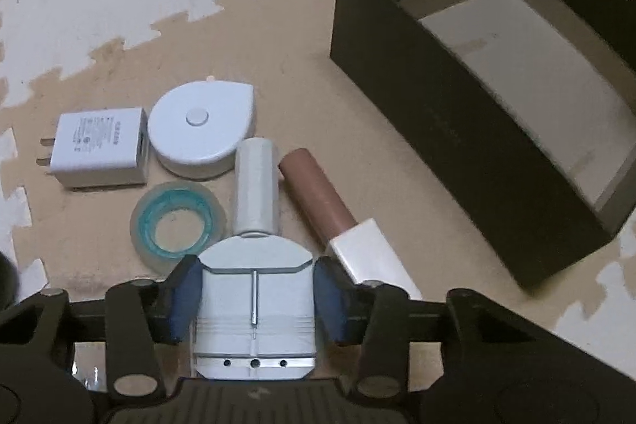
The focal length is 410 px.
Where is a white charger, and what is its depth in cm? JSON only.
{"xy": [100, 149], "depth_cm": 18.9}
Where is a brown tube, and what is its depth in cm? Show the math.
Location: (314, 194)
Opposite edges: (298, 205), (331, 183)
Apparent size = sqrt((331 - 298)^2 + (205 - 183)^2) = 40 px
Actual size: about 1.7 cm
Depth = focal length * actual size / apparent size = 410 * 1.7 / 40 = 17.4 cm
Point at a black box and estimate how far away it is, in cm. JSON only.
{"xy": [560, 122], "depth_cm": 21.0}
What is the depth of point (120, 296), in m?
0.096
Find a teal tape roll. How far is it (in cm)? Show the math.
Location: (164, 199)
Opposite edges: (134, 247), (214, 196)
Apparent size = sqrt((214 - 134)^2 + (247 - 196)^2) = 95 px
Actual size: about 4.4 cm
Depth = focal length * actual size / apparent size = 410 * 4.4 / 95 = 19.0 cm
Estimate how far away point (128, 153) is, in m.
0.188
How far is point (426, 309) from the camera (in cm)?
9.8
